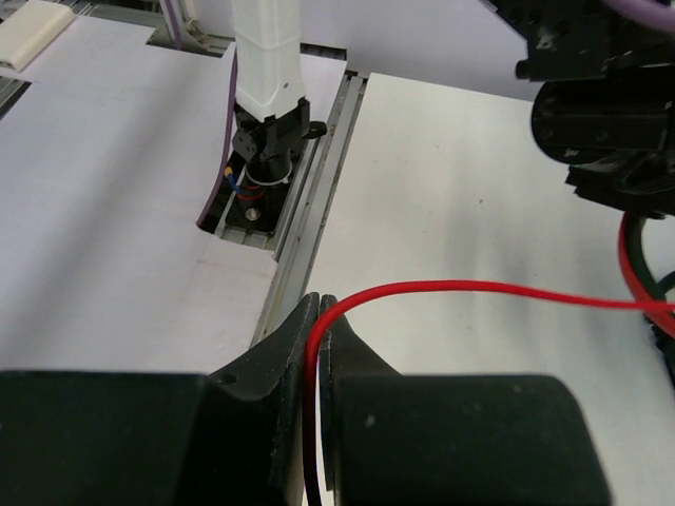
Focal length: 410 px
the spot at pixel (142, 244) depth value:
53.7cm.
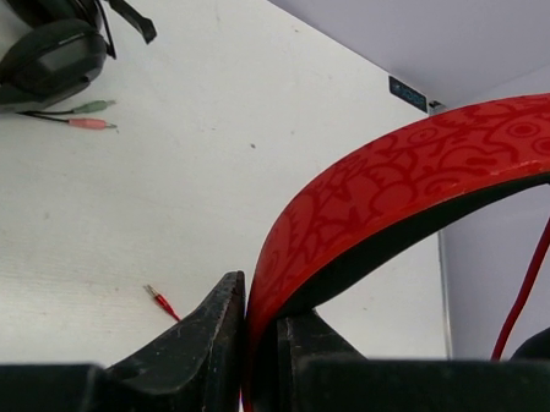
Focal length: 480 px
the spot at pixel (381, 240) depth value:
9.6cm.
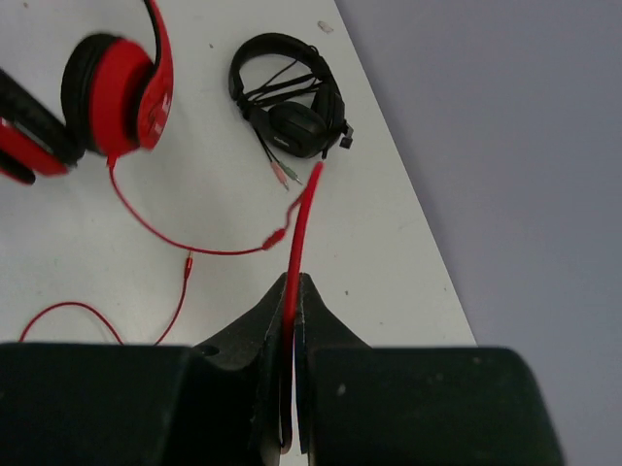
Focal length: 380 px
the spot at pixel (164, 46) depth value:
28.9cm.
